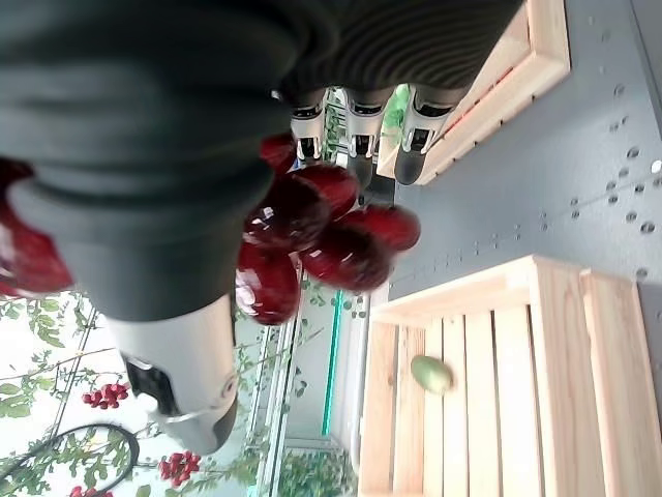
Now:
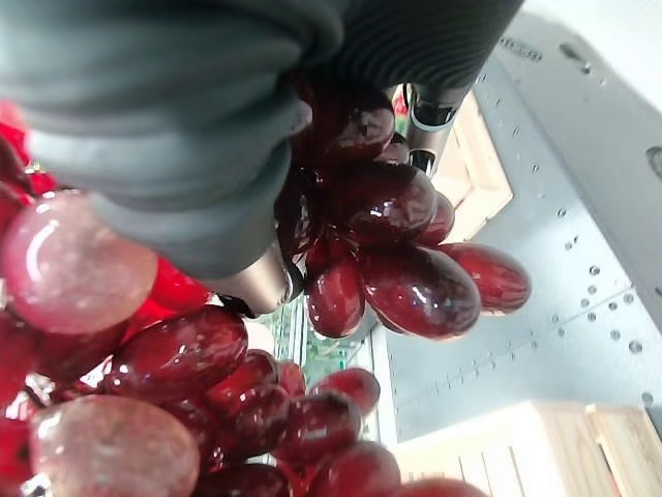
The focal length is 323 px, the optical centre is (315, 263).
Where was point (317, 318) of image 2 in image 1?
moved
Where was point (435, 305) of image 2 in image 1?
moved
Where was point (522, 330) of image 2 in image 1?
[536, 213]
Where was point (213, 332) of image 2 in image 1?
moved
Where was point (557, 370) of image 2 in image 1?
[560, 248]
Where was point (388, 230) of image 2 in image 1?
moved
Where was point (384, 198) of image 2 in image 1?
moved
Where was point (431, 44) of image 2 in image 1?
on the gripper
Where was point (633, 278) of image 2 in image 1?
out of view
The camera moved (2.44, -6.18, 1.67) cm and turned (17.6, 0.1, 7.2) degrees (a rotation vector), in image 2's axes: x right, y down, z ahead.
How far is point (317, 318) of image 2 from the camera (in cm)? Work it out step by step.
In image 1: it moved, so can't triangulate
Estimated depth: about 10.7 cm
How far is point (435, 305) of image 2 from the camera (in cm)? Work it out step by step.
In image 1: it moved, so can't triangulate
Estimated depth: about 8.2 cm
